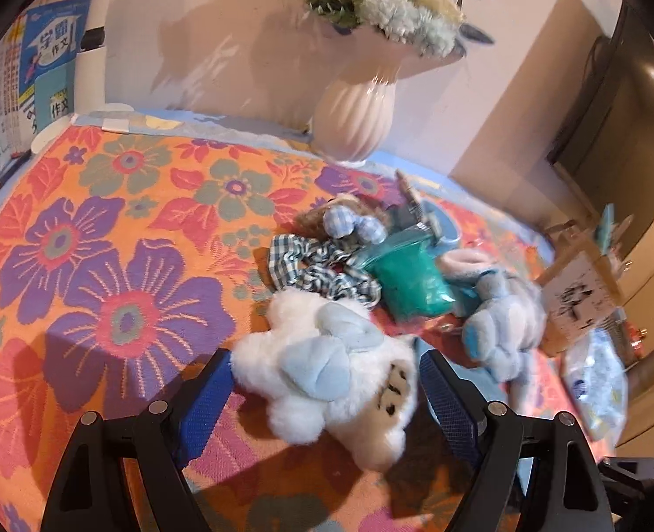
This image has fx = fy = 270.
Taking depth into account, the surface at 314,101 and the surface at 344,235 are 28.3 centimeters apart.
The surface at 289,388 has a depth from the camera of 9.4 centimeters.
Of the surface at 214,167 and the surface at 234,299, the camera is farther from the surface at 214,167.
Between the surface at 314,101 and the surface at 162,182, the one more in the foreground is the surface at 162,182.
